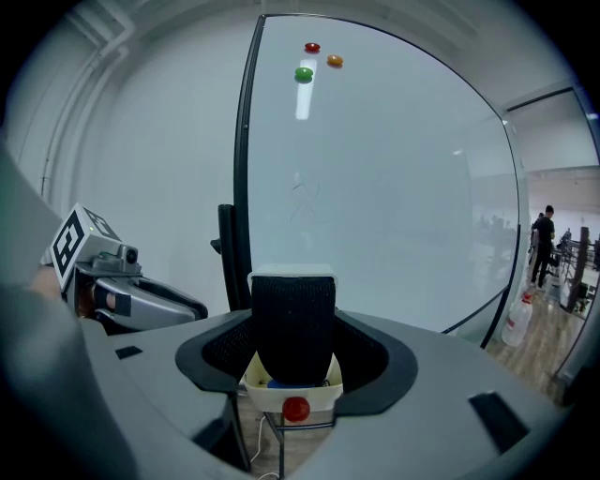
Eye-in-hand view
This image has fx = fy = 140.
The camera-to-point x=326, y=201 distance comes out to 185 mm.
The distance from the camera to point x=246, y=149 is 169 mm.
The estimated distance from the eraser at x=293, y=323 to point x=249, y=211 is 149 mm.
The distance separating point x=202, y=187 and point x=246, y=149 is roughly 84 mm.
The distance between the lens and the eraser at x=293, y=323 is 86 mm.
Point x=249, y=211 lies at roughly 182 mm from the camera.
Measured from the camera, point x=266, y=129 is 167 mm away.
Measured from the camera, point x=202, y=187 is 178 mm away.
